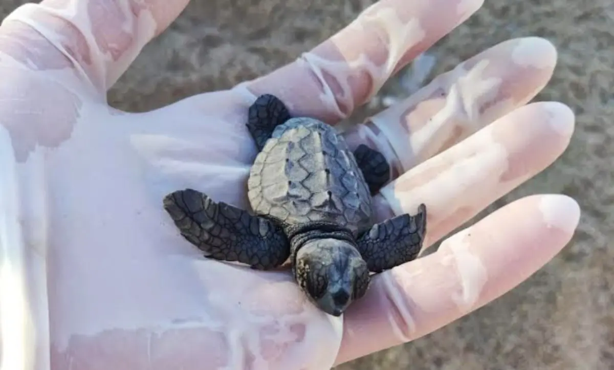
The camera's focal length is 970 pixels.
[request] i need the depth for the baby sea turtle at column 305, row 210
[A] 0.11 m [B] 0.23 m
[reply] [B] 0.23 m
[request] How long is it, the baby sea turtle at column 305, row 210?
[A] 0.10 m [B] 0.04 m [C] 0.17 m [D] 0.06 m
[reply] [D] 0.06 m
